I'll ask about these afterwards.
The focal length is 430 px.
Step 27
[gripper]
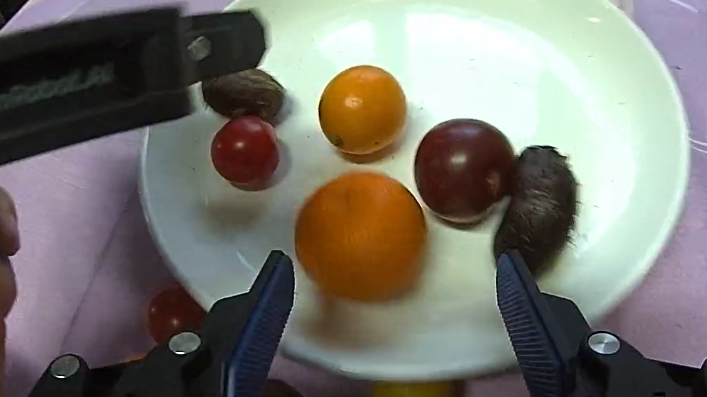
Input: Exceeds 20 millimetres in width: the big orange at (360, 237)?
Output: Yes.
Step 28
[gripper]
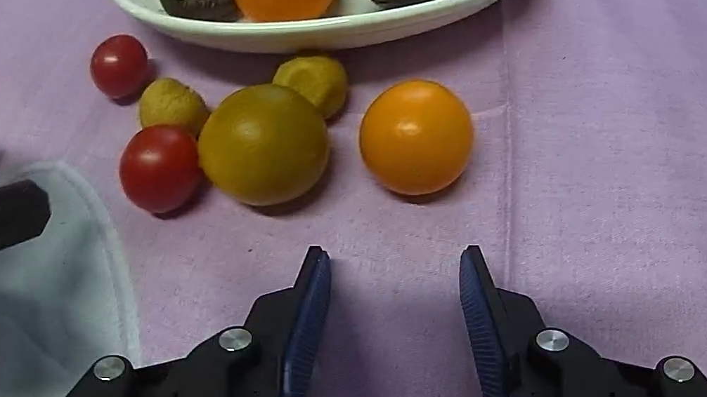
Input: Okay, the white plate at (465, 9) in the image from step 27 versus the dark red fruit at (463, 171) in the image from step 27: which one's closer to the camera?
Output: dark red fruit
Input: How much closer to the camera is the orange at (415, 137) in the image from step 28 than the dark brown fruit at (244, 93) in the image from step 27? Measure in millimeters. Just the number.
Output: 74
